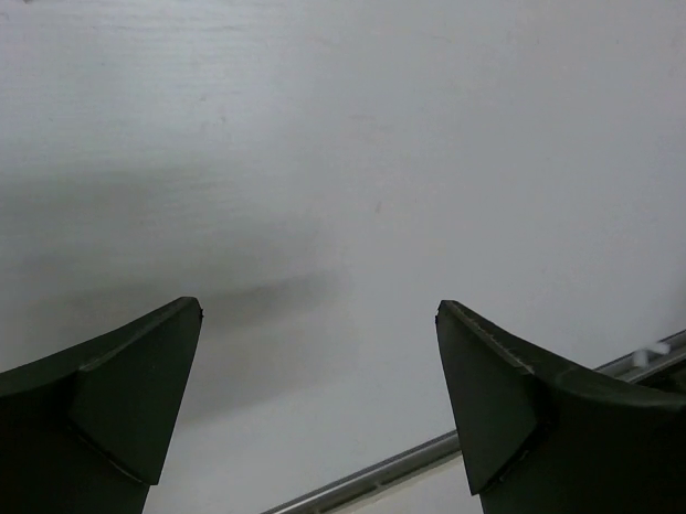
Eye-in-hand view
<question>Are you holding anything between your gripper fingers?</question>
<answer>No, nothing is between them.</answer>
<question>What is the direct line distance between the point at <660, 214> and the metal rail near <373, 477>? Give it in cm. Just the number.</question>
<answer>34.0</answer>
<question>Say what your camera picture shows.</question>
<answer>It shows two dark, open gripper fingers over a mostly bare, pale surface, with a metallic rail along the lower right and a small white object beside it.</answer>
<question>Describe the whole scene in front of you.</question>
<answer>My two dark gripper fingers are open over a smooth, pale grey-white surface with soft reflections and a few faint marks. A metallic rail or edge runs diagonally across the lower right, partly hidden behind the right finger. A small, blurry white object sits near the rail at the right edge of the view.</answer>
